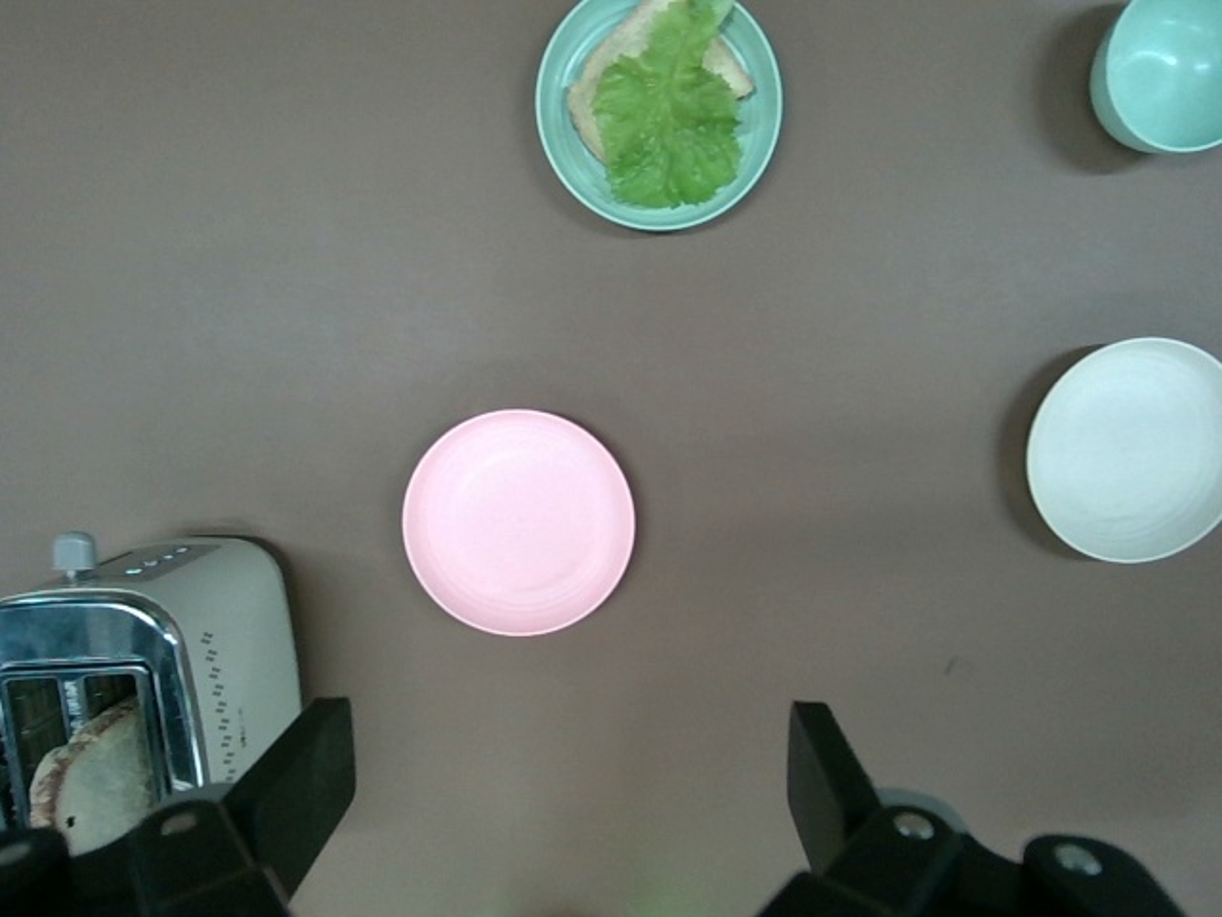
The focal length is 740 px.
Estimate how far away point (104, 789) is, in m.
0.484
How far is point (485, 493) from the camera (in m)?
0.652
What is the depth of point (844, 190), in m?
0.625
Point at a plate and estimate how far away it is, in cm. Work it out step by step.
Position in the image: (520, 524)
Endpoints: (403, 522), (632, 522)
Size in pixels = 632 - 403 = 229 px
True size ≈ 19.8 cm
Distance = focal length · true size / size in pixels = 740 · 19.8 / 229 = 64.0 cm
